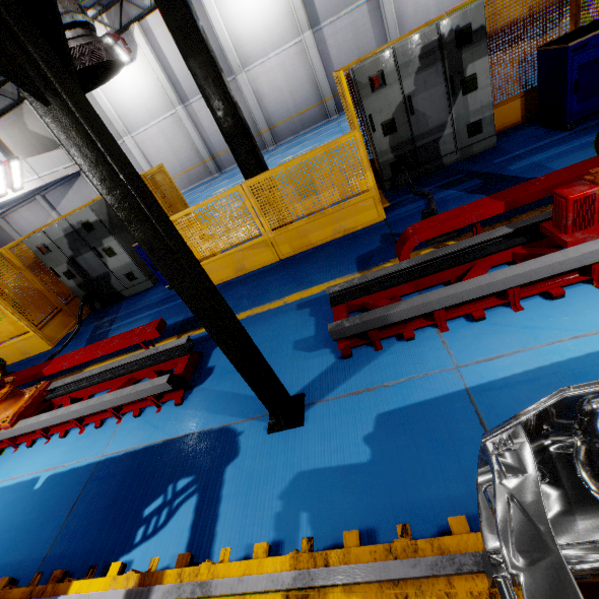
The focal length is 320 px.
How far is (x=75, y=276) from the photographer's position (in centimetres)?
807

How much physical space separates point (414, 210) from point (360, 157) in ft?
4.06

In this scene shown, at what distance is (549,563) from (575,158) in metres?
5.53

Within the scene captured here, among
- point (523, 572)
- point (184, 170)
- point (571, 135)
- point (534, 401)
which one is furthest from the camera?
point (184, 170)

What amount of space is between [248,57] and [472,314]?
20145 mm

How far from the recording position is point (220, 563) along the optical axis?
2058 mm

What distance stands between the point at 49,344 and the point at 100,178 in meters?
7.72

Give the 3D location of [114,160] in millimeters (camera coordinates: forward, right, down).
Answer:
(1817, -1020, -760)

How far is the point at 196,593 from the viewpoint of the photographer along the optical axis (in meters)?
1.94

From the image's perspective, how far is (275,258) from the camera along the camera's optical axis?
20.2ft

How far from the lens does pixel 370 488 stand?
88.9 inches

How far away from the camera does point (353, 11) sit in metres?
16.6

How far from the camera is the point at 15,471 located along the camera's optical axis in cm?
426

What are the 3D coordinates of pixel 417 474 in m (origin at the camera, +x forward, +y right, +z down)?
(2.20, 0.82, 1.21)

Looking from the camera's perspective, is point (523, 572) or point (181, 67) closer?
point (523, 572)

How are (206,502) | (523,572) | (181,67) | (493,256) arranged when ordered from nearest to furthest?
(523,572), (206,502), (493,256), (181,67)

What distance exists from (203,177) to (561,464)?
23.0 metres

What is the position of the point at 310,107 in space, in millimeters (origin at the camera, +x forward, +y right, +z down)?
(18915, 616, -10959)

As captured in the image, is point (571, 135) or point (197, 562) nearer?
point (197, 562)

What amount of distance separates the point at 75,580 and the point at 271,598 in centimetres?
184

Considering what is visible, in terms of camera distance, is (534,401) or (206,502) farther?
(206,502)

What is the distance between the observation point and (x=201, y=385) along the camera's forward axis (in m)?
4.06

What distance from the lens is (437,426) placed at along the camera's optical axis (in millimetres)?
2410
